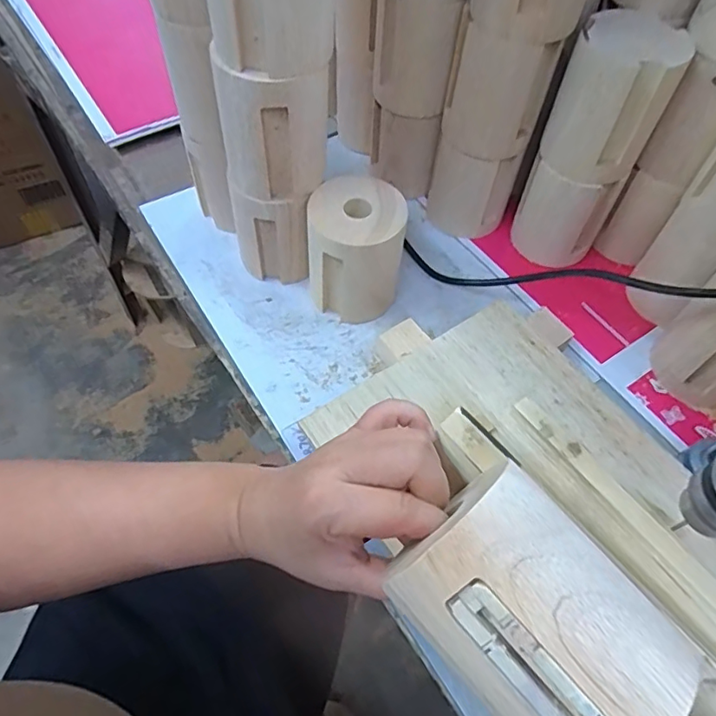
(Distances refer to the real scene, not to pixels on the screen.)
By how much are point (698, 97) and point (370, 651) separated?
89.2cm

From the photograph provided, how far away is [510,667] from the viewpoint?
19.7 centimetres

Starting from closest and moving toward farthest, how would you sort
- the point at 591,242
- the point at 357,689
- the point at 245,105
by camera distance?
the point at 245,105 → the point at 591,242 → the point at 357,689

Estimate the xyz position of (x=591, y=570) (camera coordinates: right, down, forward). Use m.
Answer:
(0.089, 0.081, 0.208)

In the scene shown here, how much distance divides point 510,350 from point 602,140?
17.9 cm

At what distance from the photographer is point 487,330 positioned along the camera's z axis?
46.1 cm

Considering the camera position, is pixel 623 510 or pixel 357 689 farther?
pixel 357 689

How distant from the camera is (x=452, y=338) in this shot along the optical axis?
1.497 feet

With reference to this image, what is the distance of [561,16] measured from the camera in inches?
15.05

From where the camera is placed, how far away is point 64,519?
27.0 cm

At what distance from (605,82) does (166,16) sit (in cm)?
32.0

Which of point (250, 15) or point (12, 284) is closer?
point (250, 15)

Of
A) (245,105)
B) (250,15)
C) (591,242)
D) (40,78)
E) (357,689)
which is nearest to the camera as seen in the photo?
(250,15)

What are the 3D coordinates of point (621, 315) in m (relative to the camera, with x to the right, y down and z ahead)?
(0.249, -0.040, 0.513)

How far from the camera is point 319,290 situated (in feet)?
1.621

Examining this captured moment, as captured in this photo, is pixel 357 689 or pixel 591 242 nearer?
pixel 591 242

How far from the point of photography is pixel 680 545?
364mm

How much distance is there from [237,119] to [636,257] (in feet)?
1.287

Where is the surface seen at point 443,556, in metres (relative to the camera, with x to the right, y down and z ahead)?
(0.032, 0.075, 0.204)

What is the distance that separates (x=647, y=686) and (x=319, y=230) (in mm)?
340

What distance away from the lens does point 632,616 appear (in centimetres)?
20.2

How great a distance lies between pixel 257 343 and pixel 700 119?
39.7 cm

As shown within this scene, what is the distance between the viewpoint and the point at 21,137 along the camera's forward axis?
128.9 centimetres
